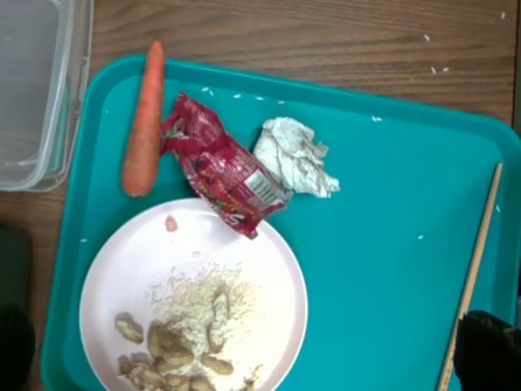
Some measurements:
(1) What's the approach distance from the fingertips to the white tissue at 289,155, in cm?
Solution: The white tissue at 289,155 is 26.2cm ahead.
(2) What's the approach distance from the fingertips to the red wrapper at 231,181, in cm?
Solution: The red wrapper at 231,181 is 26.0cm ahead.
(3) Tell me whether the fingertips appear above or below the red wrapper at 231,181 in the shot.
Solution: The fingertips appear below the red wrapper at 231,181 in the shot.
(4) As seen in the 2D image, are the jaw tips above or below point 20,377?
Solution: The jaw tips appear above point 20,377 in the 2D image.
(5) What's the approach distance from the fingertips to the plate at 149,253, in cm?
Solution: The plate at 149,253 is 23.5cm ahead.
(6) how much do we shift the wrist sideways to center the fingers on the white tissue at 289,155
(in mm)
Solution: 36mm to the right, more or less.
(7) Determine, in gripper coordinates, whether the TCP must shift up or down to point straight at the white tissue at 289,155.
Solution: Go down.
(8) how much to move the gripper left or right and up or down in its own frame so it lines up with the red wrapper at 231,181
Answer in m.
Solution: Shift 0.011m to the left and 0.099m down.
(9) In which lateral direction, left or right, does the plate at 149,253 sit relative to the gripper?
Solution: Left, judging by the image.
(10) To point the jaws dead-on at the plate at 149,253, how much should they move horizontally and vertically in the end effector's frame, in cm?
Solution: Shift 8.1cm to the left and 15.6cm down.
